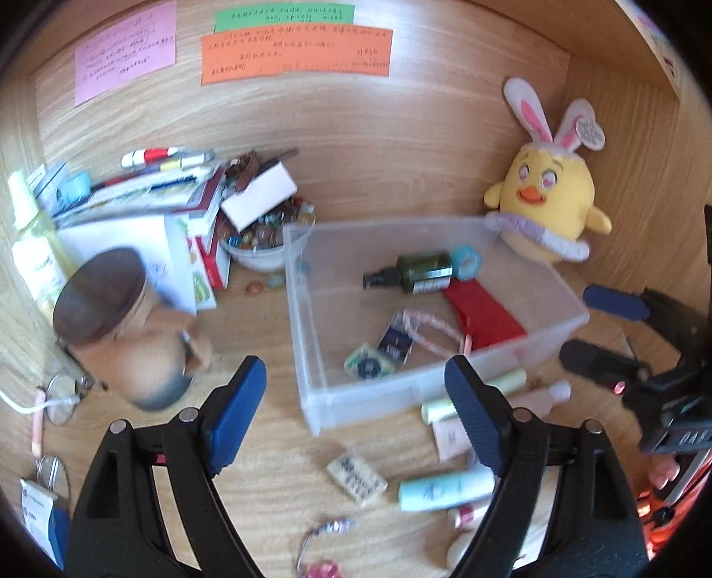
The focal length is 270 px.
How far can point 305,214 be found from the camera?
0.949 ft

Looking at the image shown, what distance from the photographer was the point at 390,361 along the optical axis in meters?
0.230

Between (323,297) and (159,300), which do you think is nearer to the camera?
(159,300)

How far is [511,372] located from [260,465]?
230 mm

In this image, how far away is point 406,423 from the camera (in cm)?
19.8

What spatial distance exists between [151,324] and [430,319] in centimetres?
24.0

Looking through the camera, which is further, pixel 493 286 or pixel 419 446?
pixel 493 286

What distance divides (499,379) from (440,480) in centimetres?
10.5

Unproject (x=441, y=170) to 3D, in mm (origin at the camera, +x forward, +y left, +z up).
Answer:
(359, -125, 172)

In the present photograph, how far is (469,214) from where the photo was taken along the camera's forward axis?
0.427m

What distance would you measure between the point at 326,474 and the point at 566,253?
1.164ft

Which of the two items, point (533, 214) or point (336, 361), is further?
point (533, 214)

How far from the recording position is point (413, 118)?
0.969 ft

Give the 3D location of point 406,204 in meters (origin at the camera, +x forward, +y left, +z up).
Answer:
(0.384, -0.074, 0.123)

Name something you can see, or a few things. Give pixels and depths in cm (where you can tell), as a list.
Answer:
- clear plastic bin [306,320]
- dark green pump bottle [420,271]: 26.9 cm
- dark-lidded jar [102,298]
- mint tube [444,489]: 14.7 cm
- spray bottle [31,248]
- keyring [323,571]

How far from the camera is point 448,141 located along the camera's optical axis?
0.327 metres

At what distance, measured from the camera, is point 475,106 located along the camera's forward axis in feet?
0.956

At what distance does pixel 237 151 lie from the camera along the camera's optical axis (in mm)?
270
